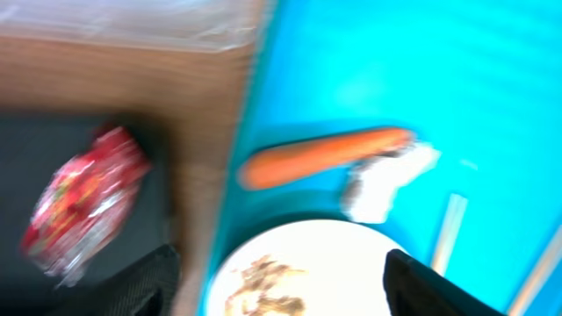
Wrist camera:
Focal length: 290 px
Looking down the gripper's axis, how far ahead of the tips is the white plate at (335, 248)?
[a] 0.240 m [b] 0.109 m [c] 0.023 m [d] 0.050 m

b

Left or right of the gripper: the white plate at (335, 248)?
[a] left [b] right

b

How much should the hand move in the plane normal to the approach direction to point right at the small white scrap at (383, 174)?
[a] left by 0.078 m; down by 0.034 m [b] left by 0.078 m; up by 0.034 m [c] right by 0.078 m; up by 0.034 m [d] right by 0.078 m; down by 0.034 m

d

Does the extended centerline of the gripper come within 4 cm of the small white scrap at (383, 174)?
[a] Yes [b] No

b

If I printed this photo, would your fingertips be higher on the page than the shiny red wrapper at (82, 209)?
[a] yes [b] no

b

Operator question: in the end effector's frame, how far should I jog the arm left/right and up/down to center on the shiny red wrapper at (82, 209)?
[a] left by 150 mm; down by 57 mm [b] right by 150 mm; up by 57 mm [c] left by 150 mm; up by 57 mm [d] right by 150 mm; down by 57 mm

a

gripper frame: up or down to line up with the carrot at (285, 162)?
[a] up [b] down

b

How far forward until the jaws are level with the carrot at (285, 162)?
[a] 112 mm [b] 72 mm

a

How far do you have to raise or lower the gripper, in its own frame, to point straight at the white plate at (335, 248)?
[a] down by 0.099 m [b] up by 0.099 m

a

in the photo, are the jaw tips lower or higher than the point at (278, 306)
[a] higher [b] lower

a

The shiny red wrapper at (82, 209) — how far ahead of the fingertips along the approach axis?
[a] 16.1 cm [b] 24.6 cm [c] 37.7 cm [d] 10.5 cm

d

